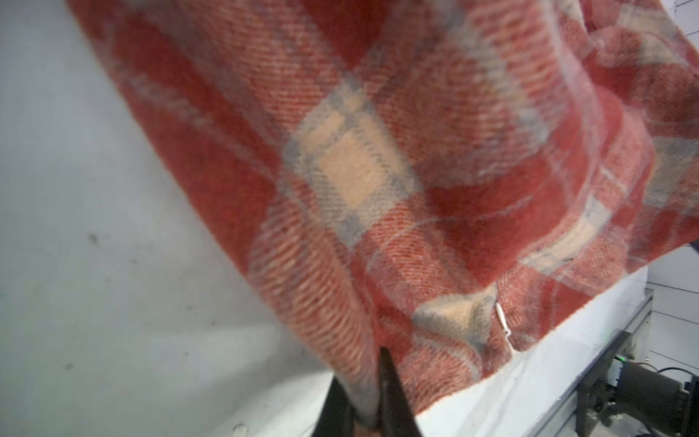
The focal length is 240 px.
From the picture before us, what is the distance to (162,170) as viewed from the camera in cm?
6.8

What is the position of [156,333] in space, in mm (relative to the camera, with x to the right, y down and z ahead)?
(-61, 32, 73)

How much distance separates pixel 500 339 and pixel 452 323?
34 millimetres

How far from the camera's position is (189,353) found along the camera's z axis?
79 mm

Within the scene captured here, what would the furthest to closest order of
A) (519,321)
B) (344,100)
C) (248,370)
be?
(519,321), (248,370), (344,100)

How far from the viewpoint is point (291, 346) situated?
9.8 cm

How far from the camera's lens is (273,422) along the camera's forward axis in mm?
97

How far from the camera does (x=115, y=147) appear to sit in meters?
0.063

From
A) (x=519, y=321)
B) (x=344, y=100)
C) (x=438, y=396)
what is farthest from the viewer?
(x=519, y=321)

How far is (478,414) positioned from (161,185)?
23.6 centimetres

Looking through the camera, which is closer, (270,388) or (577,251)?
(270,388)

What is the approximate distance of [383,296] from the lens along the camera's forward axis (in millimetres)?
103

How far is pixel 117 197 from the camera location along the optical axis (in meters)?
0.064

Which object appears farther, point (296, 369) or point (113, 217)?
point (296, 369)

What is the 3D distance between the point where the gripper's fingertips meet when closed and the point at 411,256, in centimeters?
4.2

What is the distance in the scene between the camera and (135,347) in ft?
0.232

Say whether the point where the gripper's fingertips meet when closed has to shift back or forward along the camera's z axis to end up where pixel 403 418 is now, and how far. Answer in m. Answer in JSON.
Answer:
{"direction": "back", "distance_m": 0.033}

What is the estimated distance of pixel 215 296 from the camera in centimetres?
8.1

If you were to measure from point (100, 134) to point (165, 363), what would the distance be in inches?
2.49

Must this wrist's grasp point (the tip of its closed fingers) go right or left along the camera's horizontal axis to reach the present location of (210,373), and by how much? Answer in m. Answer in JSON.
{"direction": "left", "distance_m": 0.050}

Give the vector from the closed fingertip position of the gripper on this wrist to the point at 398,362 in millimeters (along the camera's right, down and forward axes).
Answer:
(17, 7, 11)

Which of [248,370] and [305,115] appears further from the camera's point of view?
[248,370]

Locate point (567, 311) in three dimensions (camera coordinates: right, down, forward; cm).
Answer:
(12.5, 5.2, 14.6)

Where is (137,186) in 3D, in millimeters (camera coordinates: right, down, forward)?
(-60, -8, 66)

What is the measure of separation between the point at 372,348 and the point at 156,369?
0.219ft

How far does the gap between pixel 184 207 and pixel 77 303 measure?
0.108 ft
